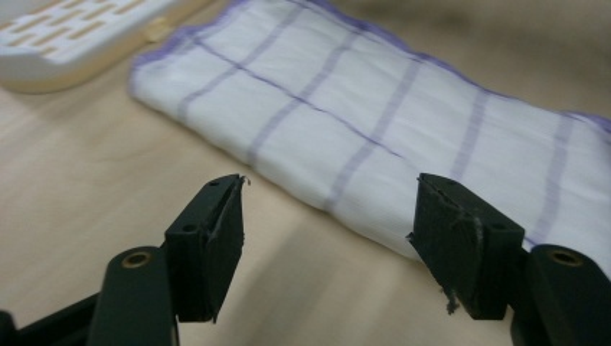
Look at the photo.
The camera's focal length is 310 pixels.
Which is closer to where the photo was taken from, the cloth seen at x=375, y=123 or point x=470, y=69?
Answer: The cloth seen at x=375, y=123.
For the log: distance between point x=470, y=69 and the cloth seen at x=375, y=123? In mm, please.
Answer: 96 mm.
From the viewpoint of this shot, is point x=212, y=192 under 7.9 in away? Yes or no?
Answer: Yes.
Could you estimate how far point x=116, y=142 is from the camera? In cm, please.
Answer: 15.9 cm.
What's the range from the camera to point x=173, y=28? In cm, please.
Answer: 20.6 cm.
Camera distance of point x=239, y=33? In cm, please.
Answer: 20.3 cm.
